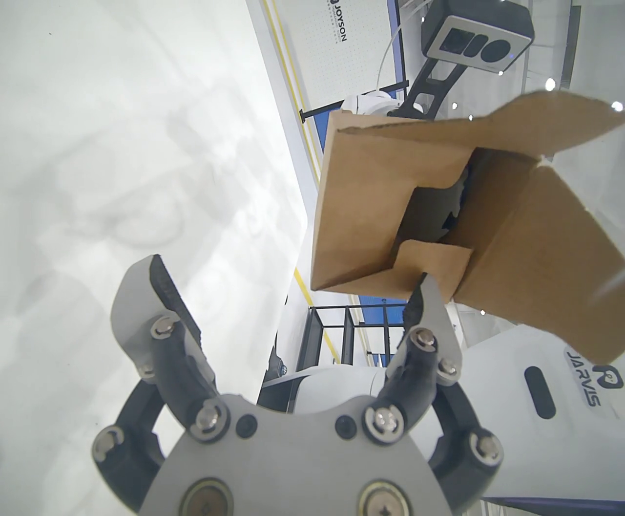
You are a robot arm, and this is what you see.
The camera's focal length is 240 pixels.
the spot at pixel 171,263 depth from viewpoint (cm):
23.8
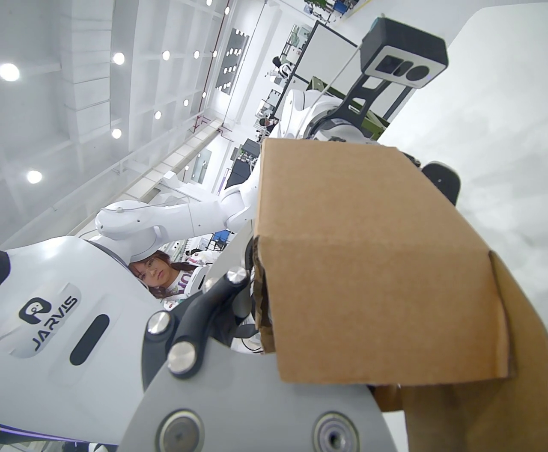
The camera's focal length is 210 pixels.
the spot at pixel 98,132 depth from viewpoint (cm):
393.6
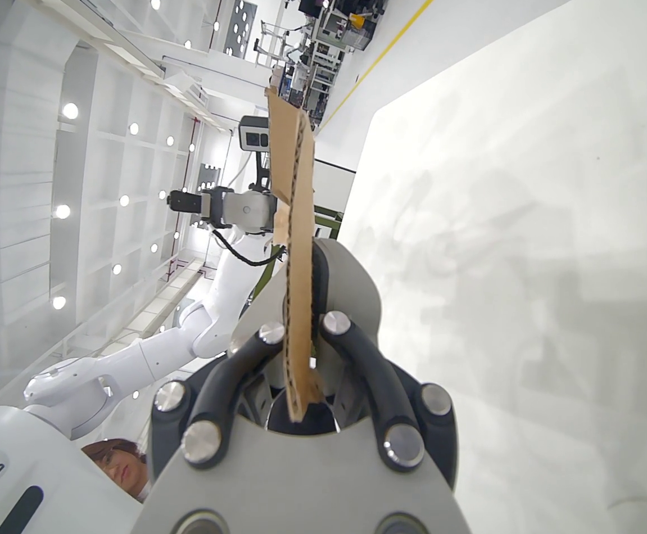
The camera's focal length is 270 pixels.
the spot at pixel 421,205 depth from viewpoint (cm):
35.4
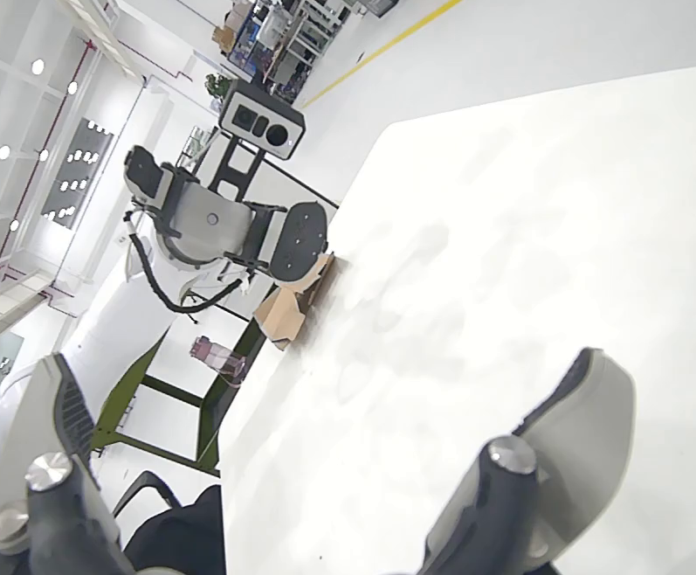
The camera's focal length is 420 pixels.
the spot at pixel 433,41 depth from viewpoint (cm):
255.1
